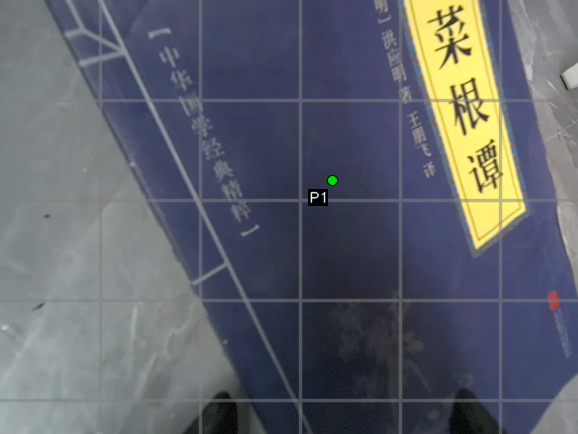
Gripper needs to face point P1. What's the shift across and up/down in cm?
0.1 centimetres to the left / 5.0 centimetres up
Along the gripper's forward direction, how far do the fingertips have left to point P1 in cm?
about 3.3 centimetres
